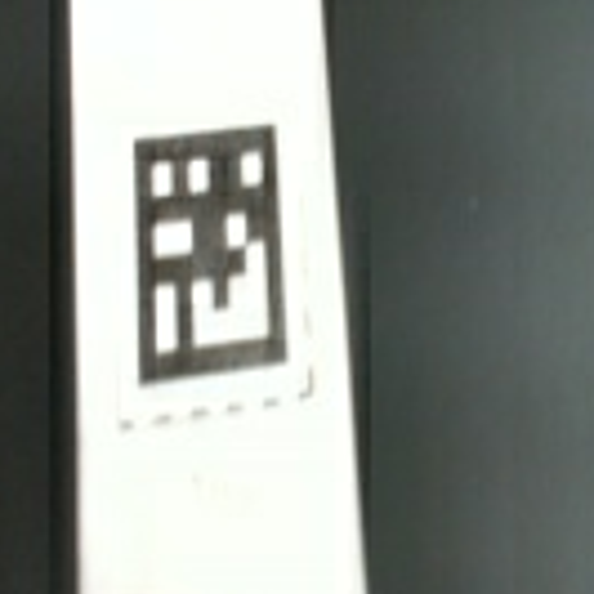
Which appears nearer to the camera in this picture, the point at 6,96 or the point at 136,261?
the point at 136,261

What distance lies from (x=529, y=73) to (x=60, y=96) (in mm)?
92

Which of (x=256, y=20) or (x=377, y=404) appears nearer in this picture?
(x=256, y=20)

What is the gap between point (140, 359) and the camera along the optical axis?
89 millimetres

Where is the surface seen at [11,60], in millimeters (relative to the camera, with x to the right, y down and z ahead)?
(-54, -25, 135)

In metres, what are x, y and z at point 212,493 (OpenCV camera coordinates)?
(-0.010, 0.014, 0.087)

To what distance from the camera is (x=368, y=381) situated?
0.423 ft

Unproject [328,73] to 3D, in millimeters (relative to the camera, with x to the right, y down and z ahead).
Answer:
(6, -25, 139)

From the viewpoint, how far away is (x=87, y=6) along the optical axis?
9.8cm

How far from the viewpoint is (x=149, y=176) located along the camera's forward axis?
94 millimetres

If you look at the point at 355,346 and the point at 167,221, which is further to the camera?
the point at 355,346

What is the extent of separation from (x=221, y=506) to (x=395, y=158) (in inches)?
2.56

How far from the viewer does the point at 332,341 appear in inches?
3.61

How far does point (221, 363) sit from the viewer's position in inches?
3.54

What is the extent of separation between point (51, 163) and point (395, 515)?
0.073 meters

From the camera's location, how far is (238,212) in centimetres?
9.4

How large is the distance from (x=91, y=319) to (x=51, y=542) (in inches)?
1.59

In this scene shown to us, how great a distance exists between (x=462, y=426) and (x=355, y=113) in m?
0.040

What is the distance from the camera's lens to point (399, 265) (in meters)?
0.133

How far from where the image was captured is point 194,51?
9.8cm

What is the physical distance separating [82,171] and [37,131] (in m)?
0.045
